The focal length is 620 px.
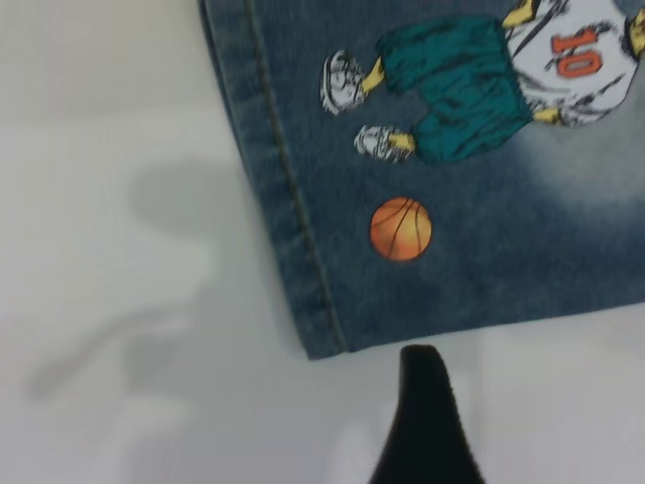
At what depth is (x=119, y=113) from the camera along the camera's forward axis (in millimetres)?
250

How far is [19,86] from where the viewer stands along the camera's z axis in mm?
245

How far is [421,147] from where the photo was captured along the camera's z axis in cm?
25.9

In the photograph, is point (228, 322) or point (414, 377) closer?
point (414, 377)

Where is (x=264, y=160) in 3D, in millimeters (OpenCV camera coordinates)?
(-27, -36, 253)

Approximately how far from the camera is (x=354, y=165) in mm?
256

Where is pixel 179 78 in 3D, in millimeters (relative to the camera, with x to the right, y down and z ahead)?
(-61, -70, 253)

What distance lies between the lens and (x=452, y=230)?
0.262 m

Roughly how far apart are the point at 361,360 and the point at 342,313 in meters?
0.023

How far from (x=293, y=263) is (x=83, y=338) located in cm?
8.9

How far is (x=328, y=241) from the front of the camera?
255 mm

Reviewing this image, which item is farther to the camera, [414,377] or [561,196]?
[561,196]

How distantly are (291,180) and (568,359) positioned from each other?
14.4cm

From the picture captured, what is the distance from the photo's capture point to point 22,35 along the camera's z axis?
245mm

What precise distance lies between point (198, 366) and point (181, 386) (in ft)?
0.034

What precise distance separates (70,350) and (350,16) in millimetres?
176

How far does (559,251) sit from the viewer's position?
269 mm

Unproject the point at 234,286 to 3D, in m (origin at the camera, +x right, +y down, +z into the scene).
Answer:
(-0.039, 0.016, 0.255)

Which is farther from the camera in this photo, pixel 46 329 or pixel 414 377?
pixel 46 329

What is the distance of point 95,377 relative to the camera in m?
0.249

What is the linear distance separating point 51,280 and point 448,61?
0.605 feet
